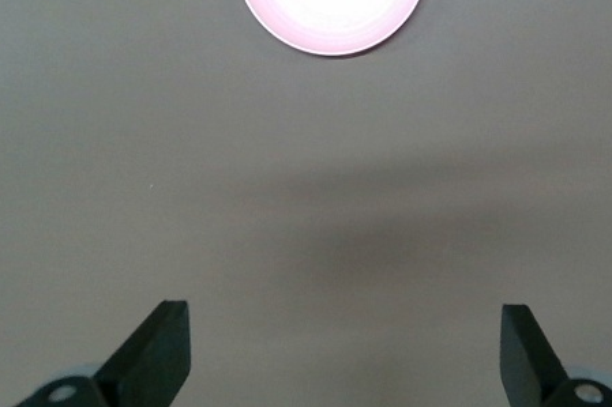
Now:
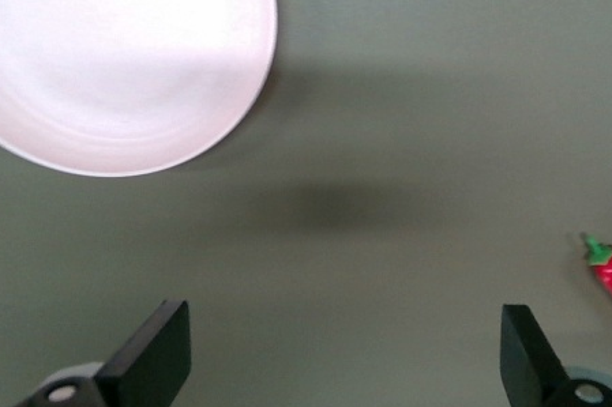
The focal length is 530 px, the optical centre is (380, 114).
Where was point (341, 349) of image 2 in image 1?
[501, 165]
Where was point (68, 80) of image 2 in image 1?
[313, 5]
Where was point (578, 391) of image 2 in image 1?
on the gripper
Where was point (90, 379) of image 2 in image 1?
on the gripper
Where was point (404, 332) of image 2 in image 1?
[543, 149]
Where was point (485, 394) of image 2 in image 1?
out of view
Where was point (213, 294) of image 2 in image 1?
[411, 134]
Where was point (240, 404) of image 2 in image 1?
[439, 212]
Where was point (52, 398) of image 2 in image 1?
on the gripper
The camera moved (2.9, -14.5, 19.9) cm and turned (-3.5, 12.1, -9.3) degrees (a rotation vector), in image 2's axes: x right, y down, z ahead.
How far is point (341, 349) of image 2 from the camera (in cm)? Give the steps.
In image 1: (501, 165)
Lens distortion: small
With the camera's turn undone = (501, 165) rotated by (3.5, -12.1, 9.3) degrees = (380, 141)
Parallax in y = 141 - 349 = -208 px
Pixels from centre = 141 - 114 = 27 px
Depth = (focal length * move down - pixels from centre * move ahead) / parallax = (530 * (-14.5) - 27 * 19.9) / (-208) = (-7685 - 537.3) / (-208) = -8222.3 / (-208) = 39.5 cm
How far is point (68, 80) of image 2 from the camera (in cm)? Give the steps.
In image 1: (313, 5)
Lens distortion: small
With the camera's turn undone = (313, 5) rotated by (3.5, -12.1, 9.3) degrees = (216, -55)
Parallax in x = 216 - 68 = 148 px
Pixels from centre = 216 - 380 = -164 px
Depth = (focal length * move right - pixels from centre * move ahead) / parallax = (530 * 2.9 - (-164) * 19.9) / 148 = (1537 - (-3263.6)) / 148 = 4800.6 / 148 = 32.4 cm
